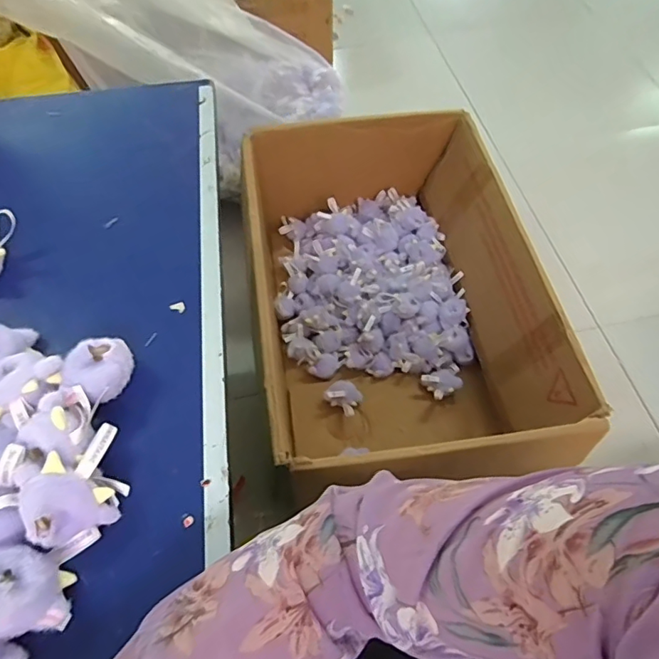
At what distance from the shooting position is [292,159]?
42.86 inches

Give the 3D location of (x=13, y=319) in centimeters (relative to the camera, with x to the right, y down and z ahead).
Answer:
(-30.4, -0.9, 47.3)

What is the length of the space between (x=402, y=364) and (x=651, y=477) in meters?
0.781

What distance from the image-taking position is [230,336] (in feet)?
3.939

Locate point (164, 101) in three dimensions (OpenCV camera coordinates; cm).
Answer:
(-22.1, -30.6, 65.9)

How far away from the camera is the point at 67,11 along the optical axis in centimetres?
77.7

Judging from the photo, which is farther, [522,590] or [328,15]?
[328,15]

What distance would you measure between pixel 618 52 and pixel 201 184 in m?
1.647

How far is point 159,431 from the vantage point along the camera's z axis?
417 millimetres

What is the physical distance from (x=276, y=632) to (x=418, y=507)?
112 millimetres

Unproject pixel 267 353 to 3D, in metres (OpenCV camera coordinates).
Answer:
(-0.094, 0.037, 0.752)

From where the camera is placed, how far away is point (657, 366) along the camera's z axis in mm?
1374

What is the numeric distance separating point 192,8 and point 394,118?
0.456 m

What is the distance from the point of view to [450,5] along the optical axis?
1.998 m

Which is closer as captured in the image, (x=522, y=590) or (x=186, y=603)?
(x=522, y=590)

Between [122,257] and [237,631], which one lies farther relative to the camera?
[122,257]

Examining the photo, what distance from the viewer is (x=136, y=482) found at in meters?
0.394

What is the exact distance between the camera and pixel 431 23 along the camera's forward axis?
6.596 feet

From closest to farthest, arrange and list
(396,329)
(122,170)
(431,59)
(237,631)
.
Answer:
(237,631) → (122,170) → (396,329) → (431,59)

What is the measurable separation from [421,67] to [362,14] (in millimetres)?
522

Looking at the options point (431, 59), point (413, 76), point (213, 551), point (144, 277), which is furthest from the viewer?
point (413, 76)

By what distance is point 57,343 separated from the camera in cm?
46.0
